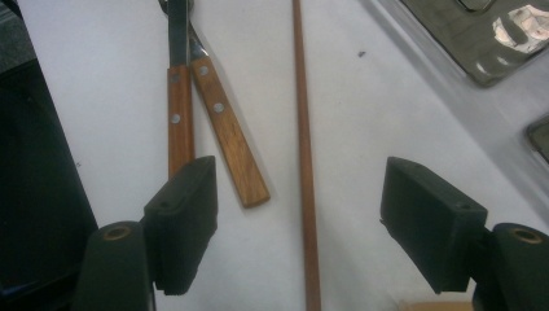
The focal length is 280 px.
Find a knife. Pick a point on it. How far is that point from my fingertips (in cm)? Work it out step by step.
Where the fingertips would meet: at (296, 172), depth ≈ 11.2 cm
Knife: at (180, 105), depth ≈ 16.7 cm
Ahead = object depth - fingertip depth = 16.7 - 11.2 = 5.5 cm
Right of the fingertips ≈ -6.4 cm
Down from the fingertips ≈ -3.6 cm
Distance = √(ahead² + right² + down²) = √(5.5² + (-6.4)² + (-3.6)²) = 9.2 cm
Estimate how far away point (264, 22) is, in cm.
19.7
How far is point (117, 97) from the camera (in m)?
0.184
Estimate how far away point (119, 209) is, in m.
0.164
